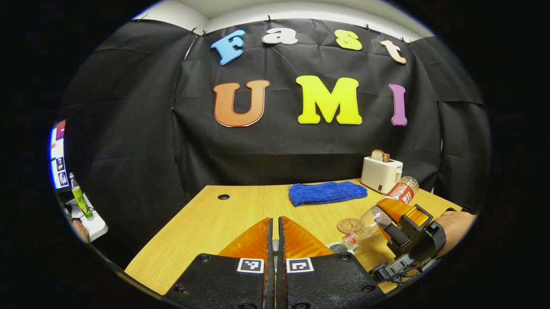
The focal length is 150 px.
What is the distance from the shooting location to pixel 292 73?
25.70 inches

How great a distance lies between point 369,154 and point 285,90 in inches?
22.36

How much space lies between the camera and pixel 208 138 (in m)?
0.682

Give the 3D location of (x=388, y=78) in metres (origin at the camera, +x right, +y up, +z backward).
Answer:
(0.670, 0.519, -0.571)

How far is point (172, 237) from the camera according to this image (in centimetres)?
26.4

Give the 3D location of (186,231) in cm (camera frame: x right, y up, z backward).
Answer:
(-24.8, -24.1, -30.7)

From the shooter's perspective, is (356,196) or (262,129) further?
(262,129)

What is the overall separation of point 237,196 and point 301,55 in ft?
2.851

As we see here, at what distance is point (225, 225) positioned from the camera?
37.1 cm

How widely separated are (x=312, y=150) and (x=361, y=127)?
0.292m

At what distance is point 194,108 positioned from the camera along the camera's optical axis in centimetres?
66.3

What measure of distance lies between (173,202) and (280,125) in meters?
0.725

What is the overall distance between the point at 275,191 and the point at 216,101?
57.8cm

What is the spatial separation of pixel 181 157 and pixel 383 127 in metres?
1.089

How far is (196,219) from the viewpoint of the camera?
1.232ft

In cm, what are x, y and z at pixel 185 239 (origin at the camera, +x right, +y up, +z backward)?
(-23.2, -24.7, -27.0)

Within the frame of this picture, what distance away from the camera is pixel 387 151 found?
0.655 m

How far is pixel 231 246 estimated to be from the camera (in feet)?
0.277

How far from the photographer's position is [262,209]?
0.482 metres

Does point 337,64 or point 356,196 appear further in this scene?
point 337,64
